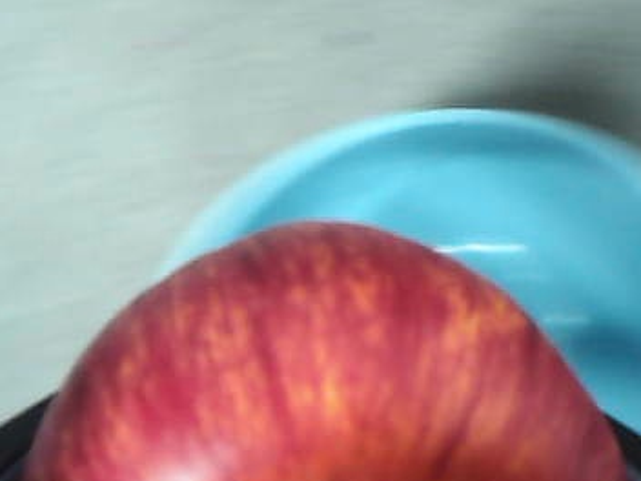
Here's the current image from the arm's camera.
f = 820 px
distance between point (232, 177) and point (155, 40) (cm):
4.0
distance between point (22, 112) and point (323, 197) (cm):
9.5
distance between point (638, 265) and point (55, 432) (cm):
12.2
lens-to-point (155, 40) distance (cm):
21.1
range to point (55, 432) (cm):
8.4
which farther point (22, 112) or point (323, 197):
point (22, 112)
